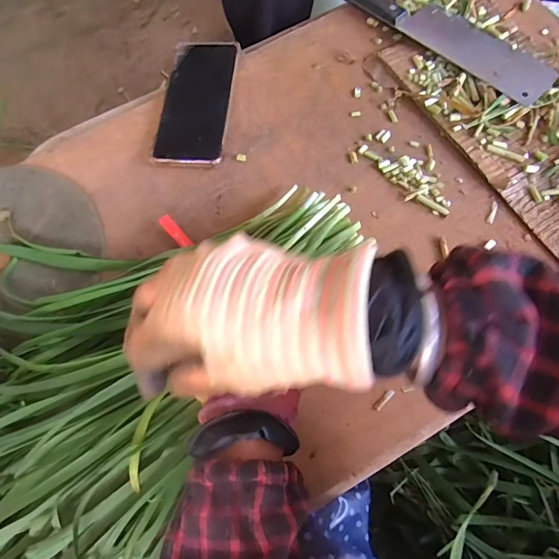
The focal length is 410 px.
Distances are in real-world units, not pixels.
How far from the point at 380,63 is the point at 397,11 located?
69mm

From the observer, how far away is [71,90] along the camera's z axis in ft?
3.137

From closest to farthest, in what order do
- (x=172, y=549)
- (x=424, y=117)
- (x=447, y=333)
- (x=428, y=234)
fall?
(x=447, y=333) < (x=172, y=549) < (x=428, y=234) < (x=424, y=117)

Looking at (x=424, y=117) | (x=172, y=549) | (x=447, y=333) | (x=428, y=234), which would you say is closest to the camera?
(x=447, y=333)

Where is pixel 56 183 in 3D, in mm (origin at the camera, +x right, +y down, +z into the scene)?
(-235, -101, 449)

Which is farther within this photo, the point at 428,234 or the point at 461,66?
the point at 461,66

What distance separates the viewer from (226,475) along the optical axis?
0.228m

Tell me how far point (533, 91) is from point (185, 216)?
384 mm

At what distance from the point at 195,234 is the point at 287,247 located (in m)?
0.128

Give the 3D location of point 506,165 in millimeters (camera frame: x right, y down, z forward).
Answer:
(231, -115, 418)

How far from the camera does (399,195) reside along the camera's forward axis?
42.2cm

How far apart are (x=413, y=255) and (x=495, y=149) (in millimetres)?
142

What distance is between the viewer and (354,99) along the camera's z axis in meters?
0.465

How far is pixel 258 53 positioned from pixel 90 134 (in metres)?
0.212

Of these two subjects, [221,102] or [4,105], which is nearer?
[221,102]

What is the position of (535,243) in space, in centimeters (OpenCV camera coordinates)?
(24.9, -3.5, 39.5)

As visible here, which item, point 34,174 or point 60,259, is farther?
point 34,174

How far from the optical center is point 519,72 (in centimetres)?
44.5

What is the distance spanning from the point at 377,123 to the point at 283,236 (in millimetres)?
207

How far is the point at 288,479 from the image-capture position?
23.6cm

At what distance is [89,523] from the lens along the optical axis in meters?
0.292

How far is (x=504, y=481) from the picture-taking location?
38.9cm

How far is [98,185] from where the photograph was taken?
443 mm
